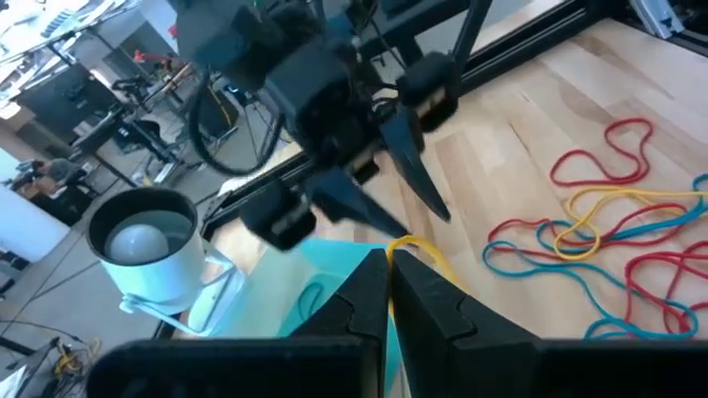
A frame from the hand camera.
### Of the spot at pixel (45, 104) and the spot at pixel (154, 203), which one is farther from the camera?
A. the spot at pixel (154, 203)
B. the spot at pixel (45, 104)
B.

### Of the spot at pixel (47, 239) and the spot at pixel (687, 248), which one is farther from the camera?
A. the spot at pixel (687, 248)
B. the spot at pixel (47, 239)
B.

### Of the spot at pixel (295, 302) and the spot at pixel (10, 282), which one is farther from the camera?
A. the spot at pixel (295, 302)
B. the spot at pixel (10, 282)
B.

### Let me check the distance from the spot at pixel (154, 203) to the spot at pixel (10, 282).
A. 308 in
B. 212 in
B.

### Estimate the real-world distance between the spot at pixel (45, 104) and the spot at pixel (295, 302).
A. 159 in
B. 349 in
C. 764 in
A.

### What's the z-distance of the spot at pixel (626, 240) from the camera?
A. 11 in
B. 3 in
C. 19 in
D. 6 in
A.

